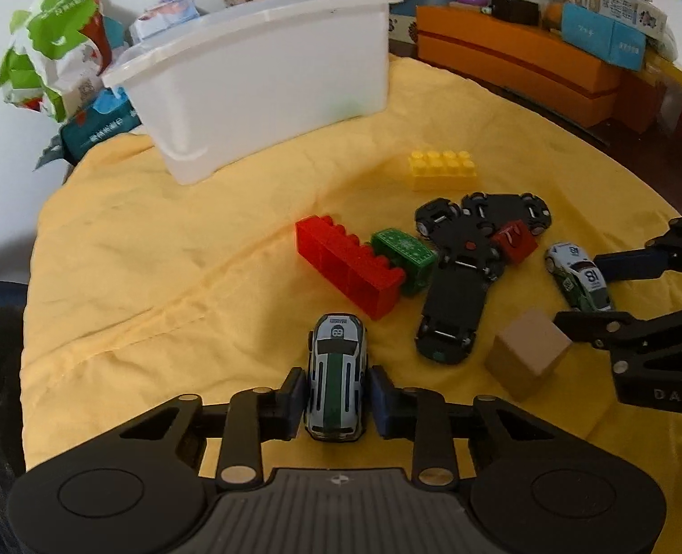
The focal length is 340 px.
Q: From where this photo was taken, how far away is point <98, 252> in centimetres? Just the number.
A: 23.4
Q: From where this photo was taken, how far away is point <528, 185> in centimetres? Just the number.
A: 21.9
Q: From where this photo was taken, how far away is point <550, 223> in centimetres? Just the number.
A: 18.5
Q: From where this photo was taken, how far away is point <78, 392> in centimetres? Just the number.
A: 15.4
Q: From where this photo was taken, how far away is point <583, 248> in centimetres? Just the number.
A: 18.1
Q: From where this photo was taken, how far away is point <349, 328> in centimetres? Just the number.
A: 14.8
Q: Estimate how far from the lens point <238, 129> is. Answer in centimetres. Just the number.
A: 26.0
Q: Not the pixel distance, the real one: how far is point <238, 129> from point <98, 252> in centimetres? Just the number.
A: 16.2
